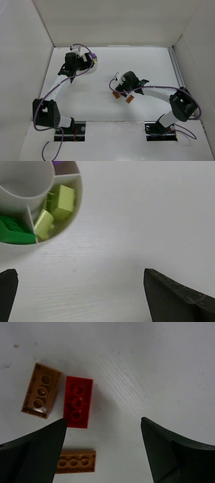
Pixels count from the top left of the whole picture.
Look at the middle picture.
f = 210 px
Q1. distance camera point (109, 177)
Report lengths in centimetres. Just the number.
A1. 40.4

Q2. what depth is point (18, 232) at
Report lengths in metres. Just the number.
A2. 0.204

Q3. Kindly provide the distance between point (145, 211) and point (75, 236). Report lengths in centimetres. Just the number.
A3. 16.2

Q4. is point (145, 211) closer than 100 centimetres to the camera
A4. Yes.

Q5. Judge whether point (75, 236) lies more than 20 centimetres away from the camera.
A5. Yes.

